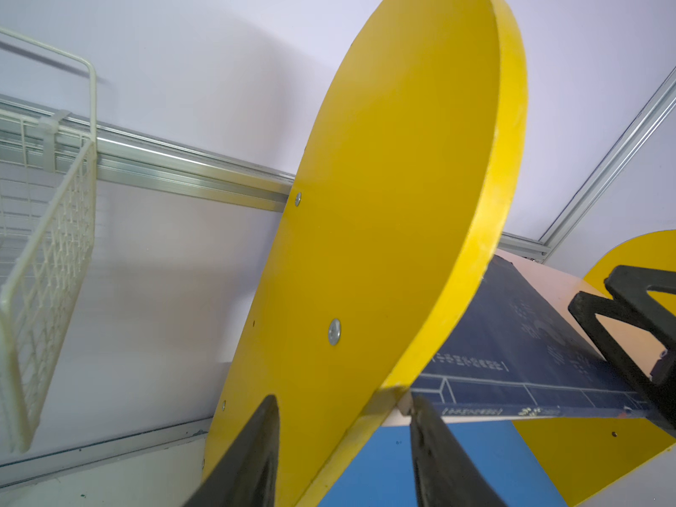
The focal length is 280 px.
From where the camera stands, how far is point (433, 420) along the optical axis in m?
0.08

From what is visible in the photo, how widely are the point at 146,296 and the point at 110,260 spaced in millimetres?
53

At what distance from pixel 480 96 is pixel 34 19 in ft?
0.83

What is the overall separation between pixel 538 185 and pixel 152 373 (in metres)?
0.68

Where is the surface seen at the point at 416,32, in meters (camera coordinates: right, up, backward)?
(0.033, 0.084, -0.114)

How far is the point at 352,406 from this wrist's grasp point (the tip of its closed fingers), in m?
0.009

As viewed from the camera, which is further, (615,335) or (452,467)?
(615,335)

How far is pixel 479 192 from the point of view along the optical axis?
7.1 centimetres

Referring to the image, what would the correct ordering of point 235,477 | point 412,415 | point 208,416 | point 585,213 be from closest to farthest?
1. point 235,477
2. point 412,415
3. point 208,416
4. point 585,213

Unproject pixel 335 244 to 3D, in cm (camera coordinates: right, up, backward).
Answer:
(-0.1, 0.4, -14.4)

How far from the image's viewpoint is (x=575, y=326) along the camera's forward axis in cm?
21.0

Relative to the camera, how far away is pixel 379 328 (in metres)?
0.10

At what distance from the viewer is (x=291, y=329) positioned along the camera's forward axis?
17.8cm

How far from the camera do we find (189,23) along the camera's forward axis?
7.84 inches

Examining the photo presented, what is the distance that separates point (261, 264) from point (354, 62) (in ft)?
0.76

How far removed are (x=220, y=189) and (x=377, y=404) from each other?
8.49 inches

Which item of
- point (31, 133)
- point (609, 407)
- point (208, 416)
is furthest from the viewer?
point (208, 416)

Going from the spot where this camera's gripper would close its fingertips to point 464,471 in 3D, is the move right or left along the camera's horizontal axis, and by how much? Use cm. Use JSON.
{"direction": "right", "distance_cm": 2.6}

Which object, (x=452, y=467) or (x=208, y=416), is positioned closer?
(x=452, y=467)

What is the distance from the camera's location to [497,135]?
0.07 m

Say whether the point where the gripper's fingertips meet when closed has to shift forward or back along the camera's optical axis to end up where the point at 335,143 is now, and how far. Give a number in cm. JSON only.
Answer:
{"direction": "forward", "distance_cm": 8.0}

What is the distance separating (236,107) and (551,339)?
28.2 centimetres

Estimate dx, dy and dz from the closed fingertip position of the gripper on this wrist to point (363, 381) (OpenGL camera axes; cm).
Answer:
(0.6, 0.8, -0.5)

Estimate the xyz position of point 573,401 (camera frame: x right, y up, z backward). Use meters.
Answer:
(0.116, -0.067, -0.136)

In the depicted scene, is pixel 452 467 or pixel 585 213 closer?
pixel 452 467

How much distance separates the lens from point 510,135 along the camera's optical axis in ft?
0.24

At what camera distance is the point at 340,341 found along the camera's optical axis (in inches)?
4.73
